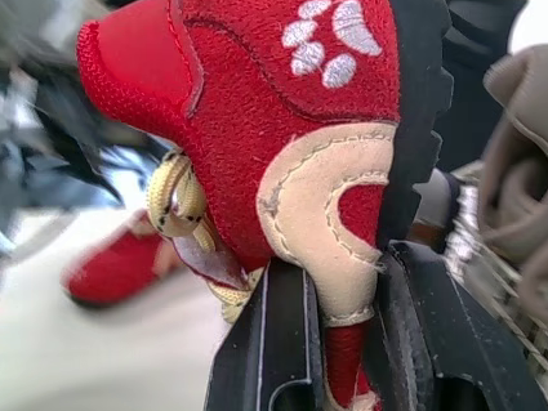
Query: Please report the distance between the lens and the spot at pixel <239, 202>. (Unit: cm) Digits only.
Result: 8.5
Query: Camera-to-spot at pixel <156, 128> range? (Unit: cm) Digits only.
Result: 8.9
Query: I'd like the distance from the camera to the spot at pixel <284, 227>. (Unit: cm) Digits only.
Result: 8.2
Query: Report the depth value at the spot at pixel <274, 275>. (Unit: cm) Digits only.
Result: 8.1
Query: What depth would a depth sensor at the camera report for the spot at pixel <343, 137>? (Unit: cm) Digits only.
Result: 8.2
Query: what's the real distance the spot at pixel <306, 105> to the spot at pixel <274, 275>
(Unit: cm) Digits only.
Result: 2.8
Query: Give an estimate of the distance between the spot at pixel <156, 128> and the spot at pixel <343, 137>. (Unit: cm) Digits only.
Result: 3.2
